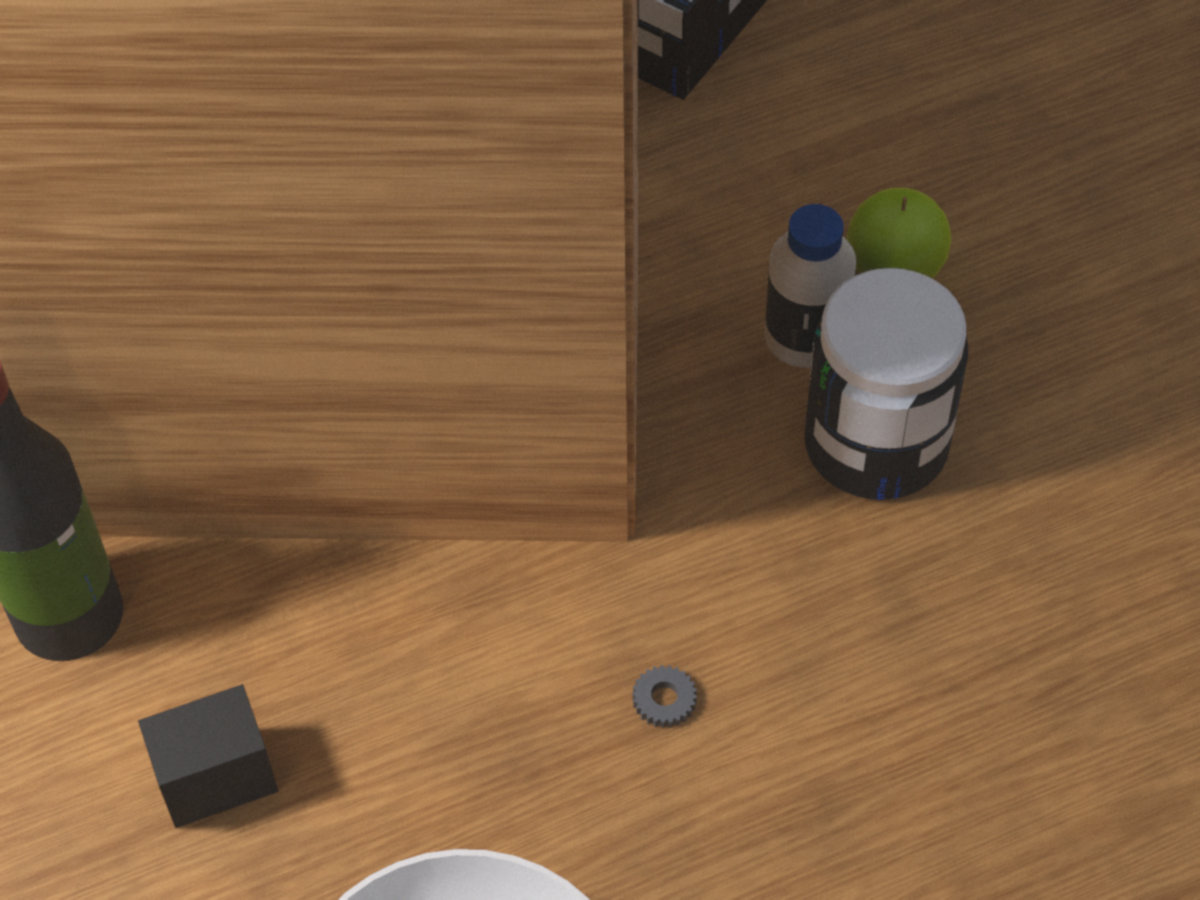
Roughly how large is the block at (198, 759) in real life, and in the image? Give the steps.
Physical size: about 5.5 cm
Edge pixels: (155, 774), (261, 738)
Size in pixels = sqrt((261 - 155)^2 + (774 - 738)^2) = 112 px
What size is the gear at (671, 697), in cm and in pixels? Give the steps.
Physical size: about 3.4 cm
Edge pixels: (632, 697), (696, 697)
Size in pixels = 696 - 632 = 64 px
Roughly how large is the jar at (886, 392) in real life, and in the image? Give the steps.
Physical size: about 13.2 cm
Edge pixels: (875, 499), (899, 269)
Size in pixels = sqrt((899 - 875)^2 + (499 - 269)^2) = 231 px
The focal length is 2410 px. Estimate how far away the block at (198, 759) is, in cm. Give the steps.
Distance = focal length * physical size / size in pixels = 2410 * 5.5 / 112 = 118.3 cm
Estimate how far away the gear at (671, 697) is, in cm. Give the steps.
Distance = focal length * physical size / size in pixels = 2410 * 3.4 / 64 = 128.0 cm
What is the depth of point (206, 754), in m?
1.203
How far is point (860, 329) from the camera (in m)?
1.260
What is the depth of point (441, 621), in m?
1.301
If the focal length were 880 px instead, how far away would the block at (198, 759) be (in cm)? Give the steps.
Distance = focal length * physical size / size in pixels = 880 * 5.5 / 112 = 43.2 cm
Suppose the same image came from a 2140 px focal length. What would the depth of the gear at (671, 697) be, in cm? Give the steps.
Distance = focal length * physical size / size in pixels = 2140 * 3.4 / 64 = 113.7 cm
